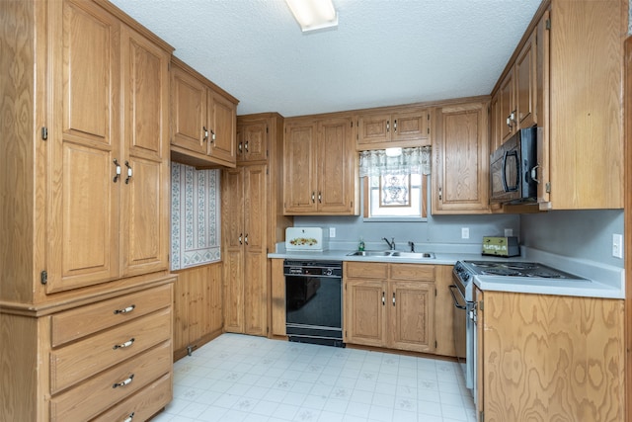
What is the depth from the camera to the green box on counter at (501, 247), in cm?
282.8
